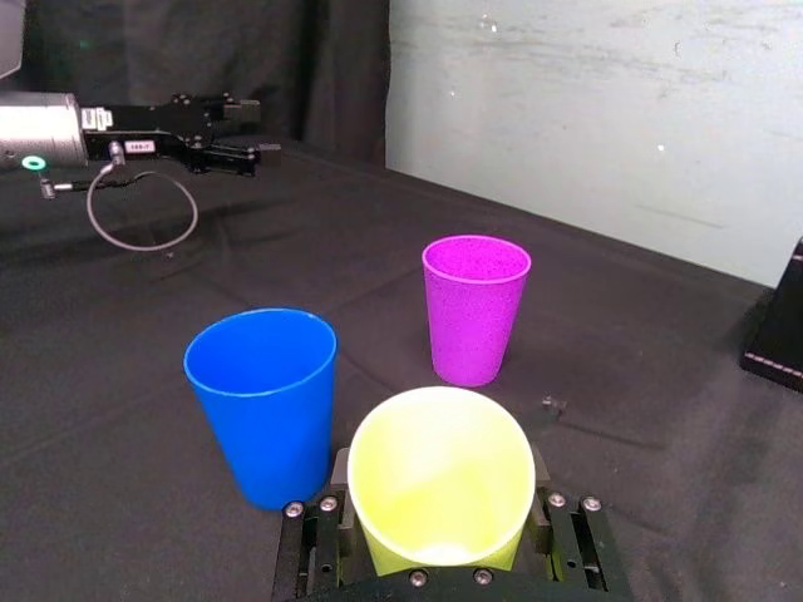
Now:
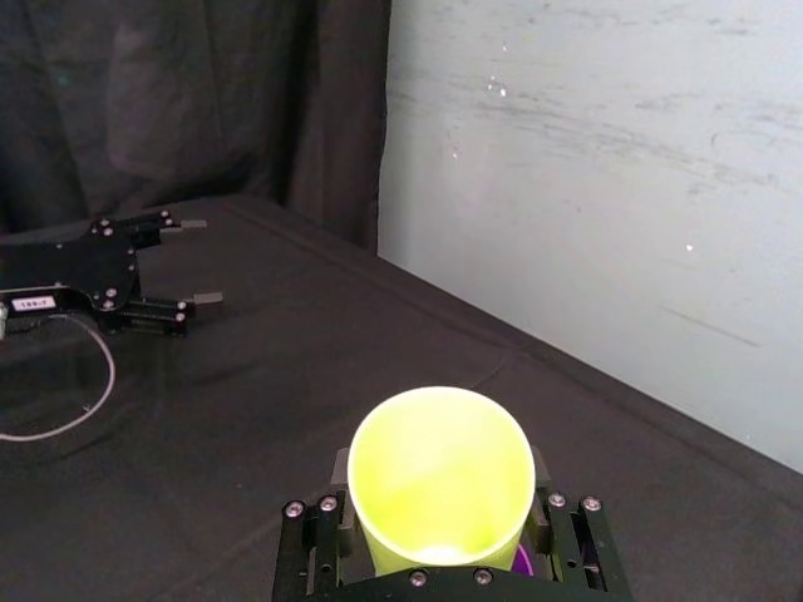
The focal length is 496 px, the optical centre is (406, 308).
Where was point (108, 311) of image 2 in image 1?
[197, 149]
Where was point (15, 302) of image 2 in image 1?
[127, 144]
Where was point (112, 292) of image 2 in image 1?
[198, 137]
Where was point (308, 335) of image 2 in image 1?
[339, 214]
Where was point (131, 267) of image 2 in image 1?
[209, 124]
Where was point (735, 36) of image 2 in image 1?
out of view
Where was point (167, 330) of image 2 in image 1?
[239, 170]
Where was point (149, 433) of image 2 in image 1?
[224, 268]
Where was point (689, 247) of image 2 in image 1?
[661, 147]
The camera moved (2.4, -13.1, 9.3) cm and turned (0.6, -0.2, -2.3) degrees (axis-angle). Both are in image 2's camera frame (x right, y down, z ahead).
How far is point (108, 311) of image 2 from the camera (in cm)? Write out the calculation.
In image 1: (197, 149)
Lens distortion: small
Without the rotation = (197, 149) rotated by (-0.6, 0.2, 2.3) degrees = (206, 147)
Disparity in y = 147 − 311 = -164 px
Pixels from centre = 147 − 308 = -161 px
Depth = (focal length × move down − pixels from centre × move ahead) / disparity = (496 × (-13.1) − (-161) × 9.3) / (-164) = (-6497.6 − (-1497.3)) / (-164) = -5000.3 / (-164) = 30.5 cm
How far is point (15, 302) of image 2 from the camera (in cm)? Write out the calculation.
In image 1: (127, 144)
Lens distortion: small
Without the rotation = (127, 144) rotated by (-0.6, 0.2, 2.3) degrees = (137, 139)
Disparity in y = 139 − 302 = -163 px
Pixels from centre = 139 − 308 = -169 px
Depth = (focal length × move down − pixels from centre × move ahead) / disparity = (496 × (-13.1) − (-169) × 9.3) / (-163) = (-6497.6 − (-1571.7)) / (-163) = -4925.9 / (-163) = 30.2 cm
